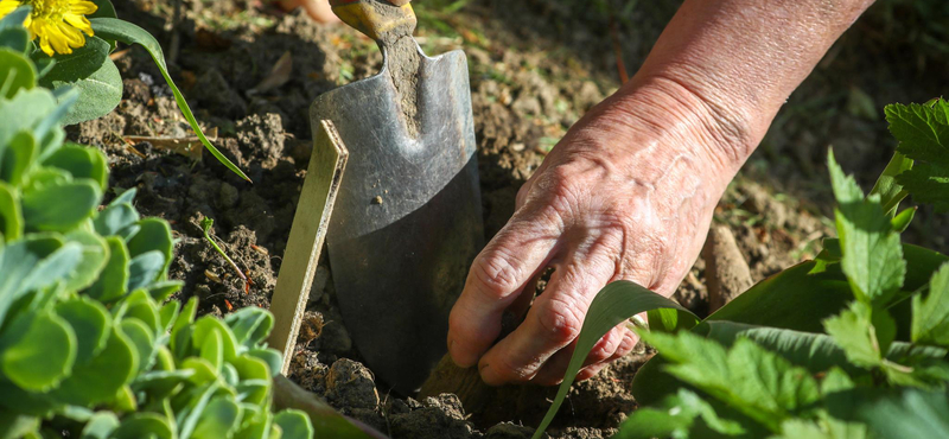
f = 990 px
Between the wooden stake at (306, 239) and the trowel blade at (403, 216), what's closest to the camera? The wooden stake
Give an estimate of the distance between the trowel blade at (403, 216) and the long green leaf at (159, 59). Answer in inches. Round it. 5 inches
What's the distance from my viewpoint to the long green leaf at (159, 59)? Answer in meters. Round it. 0.38 meters
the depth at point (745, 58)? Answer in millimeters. 473 millimeters
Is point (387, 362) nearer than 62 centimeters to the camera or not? Yes
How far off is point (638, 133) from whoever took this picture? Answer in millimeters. 462 millimeters
